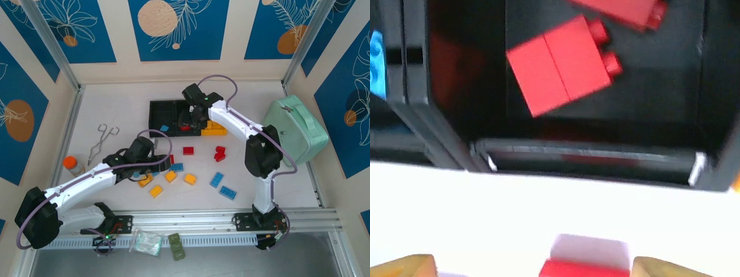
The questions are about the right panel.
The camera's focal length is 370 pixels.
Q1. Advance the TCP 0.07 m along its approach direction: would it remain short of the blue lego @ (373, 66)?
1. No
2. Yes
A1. 2

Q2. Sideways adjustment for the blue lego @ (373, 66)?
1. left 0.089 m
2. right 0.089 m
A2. 1

